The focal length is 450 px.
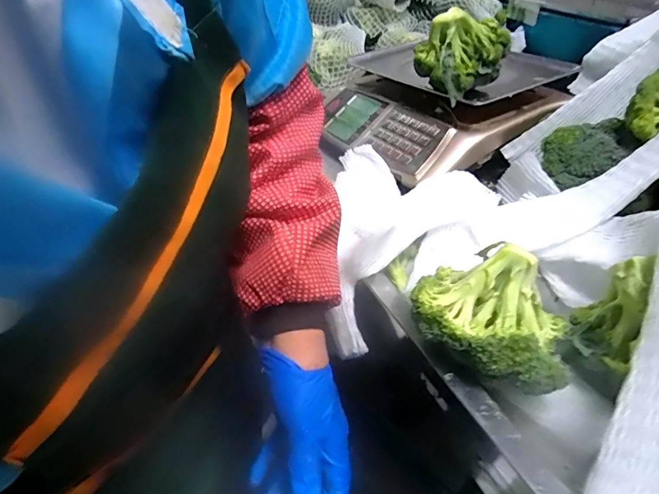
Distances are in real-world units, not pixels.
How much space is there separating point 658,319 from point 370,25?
936mm

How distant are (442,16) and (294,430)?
55.6 centimetres

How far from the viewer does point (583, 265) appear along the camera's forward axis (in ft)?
1.42

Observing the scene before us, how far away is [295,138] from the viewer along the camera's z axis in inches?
14.45

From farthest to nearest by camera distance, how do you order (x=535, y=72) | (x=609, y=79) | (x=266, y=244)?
(x=535, y=72) > (x=609, y=79) > (x=266, y=244)

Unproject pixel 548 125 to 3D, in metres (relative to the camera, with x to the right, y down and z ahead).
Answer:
(0.290, -0.160, 0.582)

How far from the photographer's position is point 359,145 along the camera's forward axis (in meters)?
0.69

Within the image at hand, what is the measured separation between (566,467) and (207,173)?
31.4 centimetres

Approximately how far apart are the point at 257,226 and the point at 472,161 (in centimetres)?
40.7

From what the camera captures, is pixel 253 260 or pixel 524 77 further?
pixel 524 77

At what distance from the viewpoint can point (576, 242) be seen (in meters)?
0.45

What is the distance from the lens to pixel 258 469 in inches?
15.03

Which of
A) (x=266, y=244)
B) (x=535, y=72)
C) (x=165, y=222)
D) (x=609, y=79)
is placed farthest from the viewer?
(x=535, y=72)

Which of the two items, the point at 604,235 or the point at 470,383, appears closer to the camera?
the point at 470,383

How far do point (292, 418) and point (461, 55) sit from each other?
52.4 centimetres

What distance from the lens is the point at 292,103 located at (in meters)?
0.36

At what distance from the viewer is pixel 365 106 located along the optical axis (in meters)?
0.76

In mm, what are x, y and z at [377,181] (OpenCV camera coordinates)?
(66, -90, 604)

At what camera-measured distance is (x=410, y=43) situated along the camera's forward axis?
96.8cm

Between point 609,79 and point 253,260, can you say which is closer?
point 253,260

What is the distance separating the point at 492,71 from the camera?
1.956ft

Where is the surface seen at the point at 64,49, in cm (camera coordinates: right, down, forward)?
(-9.3, -7.0, 15.8)

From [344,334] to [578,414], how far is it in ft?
0.67
